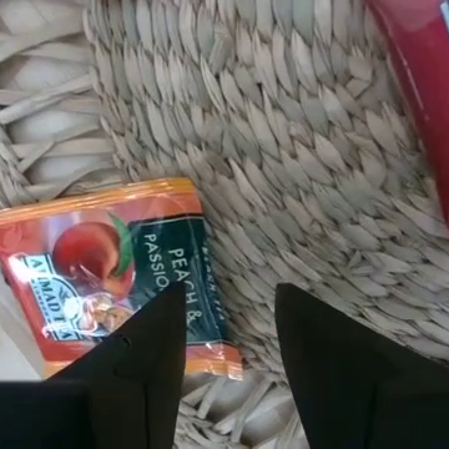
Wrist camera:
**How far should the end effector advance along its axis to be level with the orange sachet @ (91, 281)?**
0.016m

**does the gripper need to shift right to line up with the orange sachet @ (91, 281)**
no

